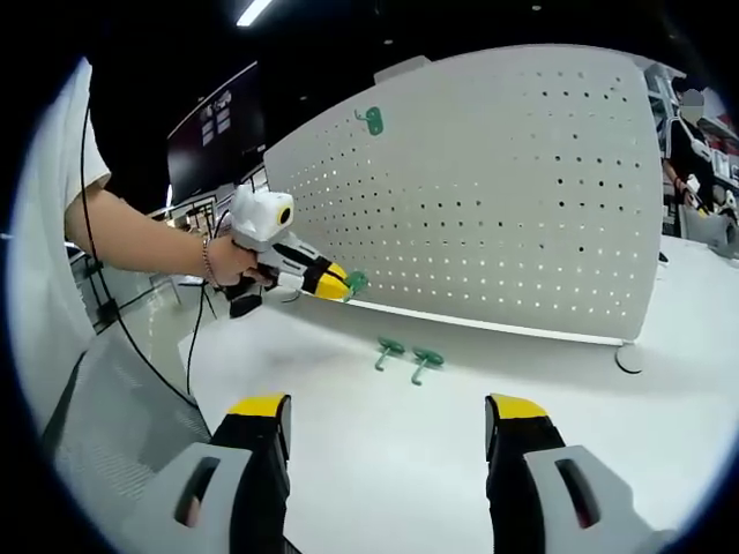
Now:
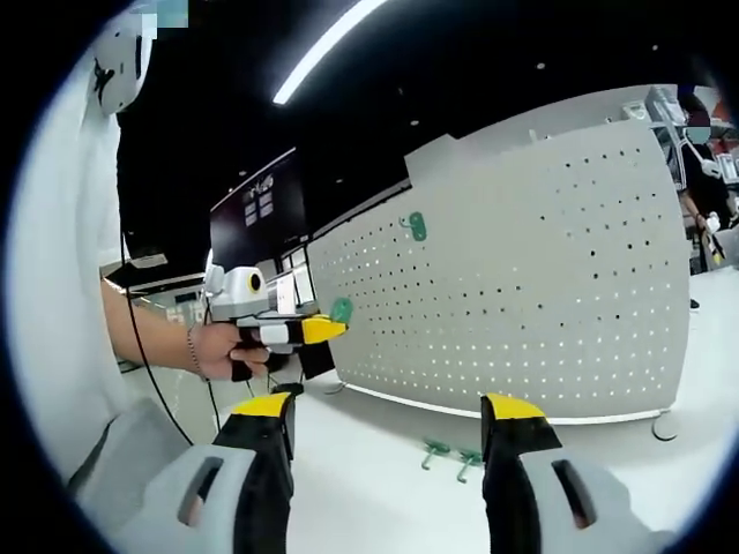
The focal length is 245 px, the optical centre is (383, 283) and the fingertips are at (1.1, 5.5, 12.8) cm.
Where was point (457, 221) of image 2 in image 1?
[417, 118]
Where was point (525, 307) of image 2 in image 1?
[485, 223]
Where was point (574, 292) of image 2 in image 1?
[537, 216]
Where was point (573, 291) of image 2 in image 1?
[536, 215]
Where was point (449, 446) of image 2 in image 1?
[403, 346]
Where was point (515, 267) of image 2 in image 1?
[476, 182]
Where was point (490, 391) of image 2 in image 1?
[446, 304]
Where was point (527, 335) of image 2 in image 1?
[485, 252]
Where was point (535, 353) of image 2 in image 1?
[493, 271]
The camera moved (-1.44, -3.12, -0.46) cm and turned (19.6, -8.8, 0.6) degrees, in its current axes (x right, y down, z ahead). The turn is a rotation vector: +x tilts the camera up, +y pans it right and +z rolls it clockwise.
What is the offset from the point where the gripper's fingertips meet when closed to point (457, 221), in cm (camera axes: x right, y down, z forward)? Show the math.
Same point in image 1: (417, 118)
Lens distortion: too large to triangulate
Depth ≈ 31.5 cm
Right of the camera ≈ 10.2 cm
Down from the camera ≈ -8.5 cm
Offset = (right, down, depth) − fingertips = (10.2, -8.5, 31.5) − (1.1, 5.5, 12.8) = (9.1, -14.0, 18.7) cm
Would the fingertips close on that exact spot? no
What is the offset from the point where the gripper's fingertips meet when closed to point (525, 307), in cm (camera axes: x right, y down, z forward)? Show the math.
Same point in image 1: (485, 223)
Lens distortion: too large to triangulate
Depth ≈ 26.7 cm
Right of the camera ≈ 17.8 cm
Down from the camera ≈ 3.0 cm
Offset = (right, down, depth) − fingertips = (17.8, 3.0, 26.7) − (1.1, 5.5, 12.8) = (16.7, -2.5, 13.9) cm
Would the fingertips close on that exact spot? no
